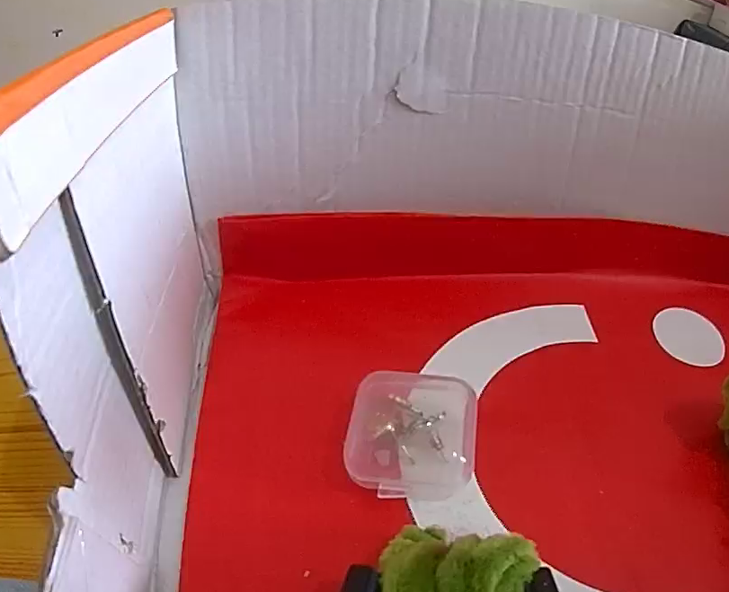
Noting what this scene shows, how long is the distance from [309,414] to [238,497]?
0.110 ft

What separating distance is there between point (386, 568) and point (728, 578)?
3.83 inches

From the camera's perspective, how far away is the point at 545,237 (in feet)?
0.67

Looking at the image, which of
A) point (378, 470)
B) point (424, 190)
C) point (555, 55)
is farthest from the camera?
point (424, 190)

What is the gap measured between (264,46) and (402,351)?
4.36 inches

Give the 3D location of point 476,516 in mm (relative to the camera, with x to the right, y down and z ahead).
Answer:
(29, 57, 132)

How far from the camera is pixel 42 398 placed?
0.09m

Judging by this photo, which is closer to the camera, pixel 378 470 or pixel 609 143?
pixel 378 470

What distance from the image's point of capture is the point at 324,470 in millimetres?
145

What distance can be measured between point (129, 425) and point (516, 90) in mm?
155

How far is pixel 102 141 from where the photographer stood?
108 millimetres

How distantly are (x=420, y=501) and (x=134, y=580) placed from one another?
3.02 inches

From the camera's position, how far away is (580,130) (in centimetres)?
18.2

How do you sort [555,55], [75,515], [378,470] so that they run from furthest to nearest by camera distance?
[555,55] > [378,470] > [75,515]

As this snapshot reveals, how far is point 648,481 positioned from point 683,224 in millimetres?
116

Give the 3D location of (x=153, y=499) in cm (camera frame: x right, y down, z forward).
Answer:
(-5.8, 5.1, 13.3)

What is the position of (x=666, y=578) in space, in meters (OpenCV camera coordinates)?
(0.079, 0.071, 0.114)

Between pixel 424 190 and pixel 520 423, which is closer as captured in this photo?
pixel 520 423

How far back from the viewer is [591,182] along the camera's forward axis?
19.3cm

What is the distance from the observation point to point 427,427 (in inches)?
5.87

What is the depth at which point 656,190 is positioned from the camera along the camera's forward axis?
0.634 feet

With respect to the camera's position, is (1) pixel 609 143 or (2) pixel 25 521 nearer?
(2) pixel 25 521

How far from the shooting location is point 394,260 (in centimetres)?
20.6
